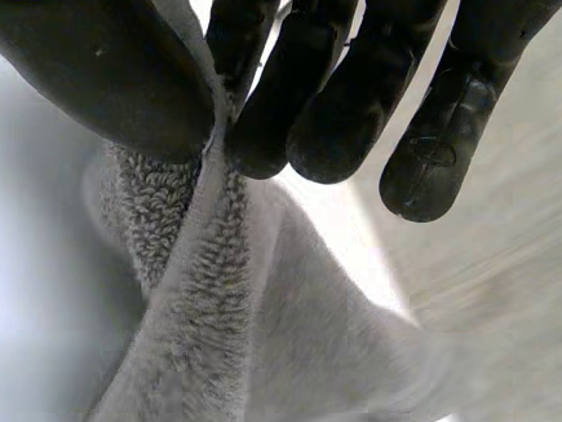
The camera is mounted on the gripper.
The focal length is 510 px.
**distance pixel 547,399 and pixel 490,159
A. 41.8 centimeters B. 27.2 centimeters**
B

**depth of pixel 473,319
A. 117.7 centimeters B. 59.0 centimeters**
B

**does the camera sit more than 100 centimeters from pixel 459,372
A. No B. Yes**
A

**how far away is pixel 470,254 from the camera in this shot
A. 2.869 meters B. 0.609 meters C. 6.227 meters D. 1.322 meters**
B

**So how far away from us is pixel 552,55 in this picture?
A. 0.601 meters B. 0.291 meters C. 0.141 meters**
A

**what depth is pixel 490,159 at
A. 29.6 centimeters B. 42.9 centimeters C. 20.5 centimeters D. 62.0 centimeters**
D

